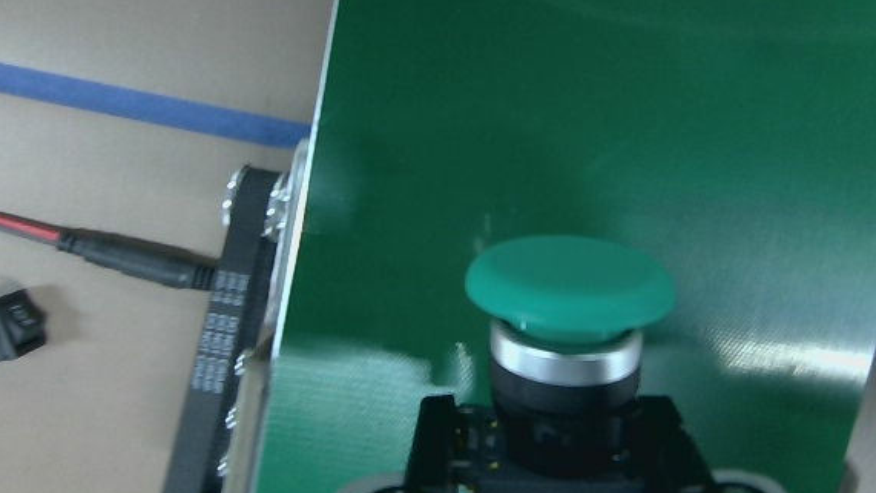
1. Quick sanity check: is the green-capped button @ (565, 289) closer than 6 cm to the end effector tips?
Yes.
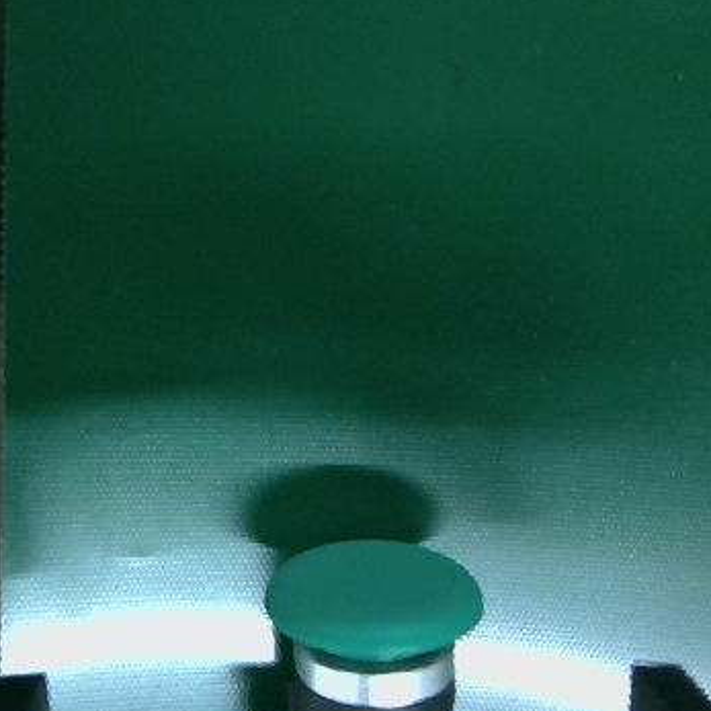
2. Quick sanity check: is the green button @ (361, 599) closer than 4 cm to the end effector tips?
Yes.
